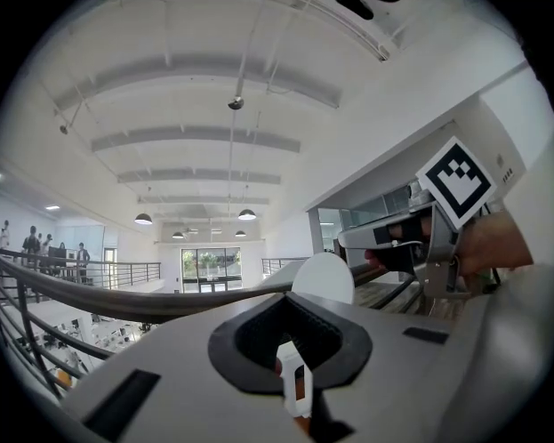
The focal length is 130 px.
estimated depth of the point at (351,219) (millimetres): 4298
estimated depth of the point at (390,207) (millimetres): 3039
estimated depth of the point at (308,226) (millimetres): 3708
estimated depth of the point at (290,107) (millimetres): 2282
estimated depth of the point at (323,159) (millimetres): 2576
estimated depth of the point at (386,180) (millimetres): 2288
